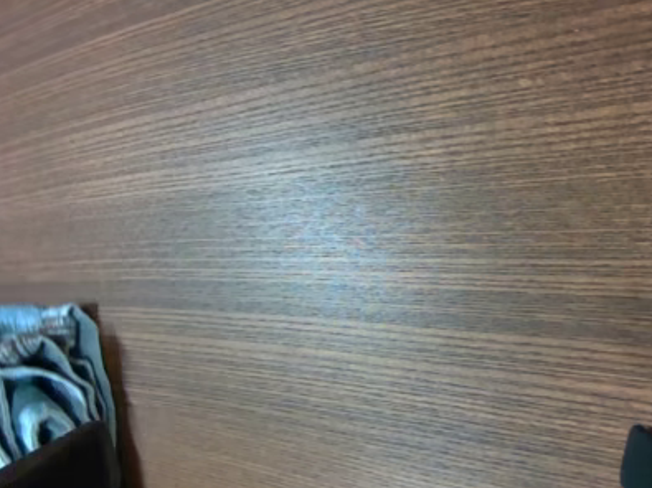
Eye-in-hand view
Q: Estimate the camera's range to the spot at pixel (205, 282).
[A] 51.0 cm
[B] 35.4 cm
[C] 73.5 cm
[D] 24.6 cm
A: D
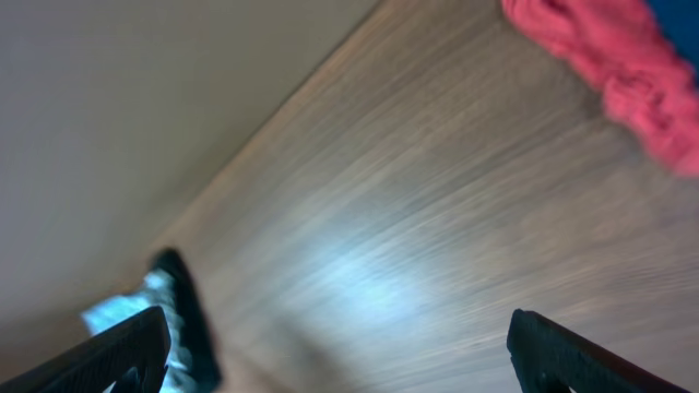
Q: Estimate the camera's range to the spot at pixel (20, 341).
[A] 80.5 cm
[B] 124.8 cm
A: A
